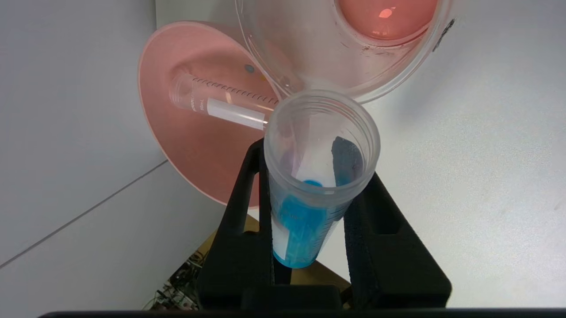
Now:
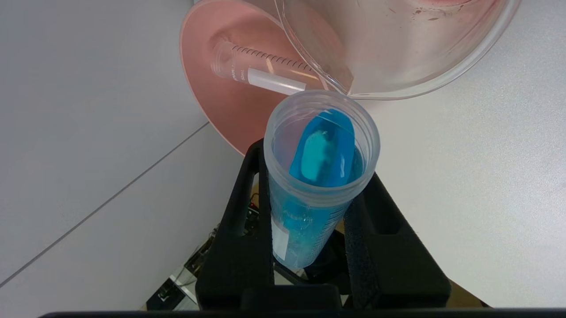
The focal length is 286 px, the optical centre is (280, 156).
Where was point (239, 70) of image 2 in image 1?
[198, 99]
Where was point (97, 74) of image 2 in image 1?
[42, 99]
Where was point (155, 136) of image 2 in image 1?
[104, 172]
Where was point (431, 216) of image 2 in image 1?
hidden
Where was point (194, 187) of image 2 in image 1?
[144, 232]
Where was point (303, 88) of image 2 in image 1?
[262, 119]
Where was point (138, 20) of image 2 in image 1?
[97, 49]
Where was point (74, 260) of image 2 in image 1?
out of view
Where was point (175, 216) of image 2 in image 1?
[118, 267]
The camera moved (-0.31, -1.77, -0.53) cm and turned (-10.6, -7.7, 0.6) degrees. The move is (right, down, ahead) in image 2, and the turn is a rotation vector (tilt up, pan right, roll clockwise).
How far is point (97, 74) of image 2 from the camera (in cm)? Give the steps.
In image 1: (42, 99)
Lens distortion: small
Without the rotation = (42, 99) rotated by (10.6, 7.7, -0.6) degrees = (90, 52)
Shift in y = 52 − 74 = -22 px
Pixels from centre = 52 − 156 = -104 px
Depth = (focal length × move down − pixels from centre × move ahead) / shift = (286 × (-1.77) − (-104) × (-0.53)) / (-22) = (-506.22 − 55.12) / (-22) = -561.34 / (-22) = 25.5 cm
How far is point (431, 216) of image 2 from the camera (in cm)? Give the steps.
In image 1: hidden, so can't triangulate
Depth by eye ≈ 29.3 cm
